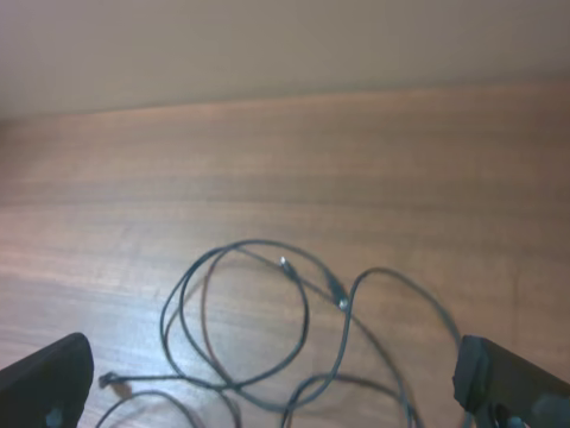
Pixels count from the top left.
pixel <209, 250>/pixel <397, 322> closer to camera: Pixel <397, 322>
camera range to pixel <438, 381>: 32.8 cm
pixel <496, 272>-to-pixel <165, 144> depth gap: 28.5 cm
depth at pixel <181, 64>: 66.7 cm
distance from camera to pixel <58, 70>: 74.1 cm
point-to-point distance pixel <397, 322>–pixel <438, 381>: 6.1 cm
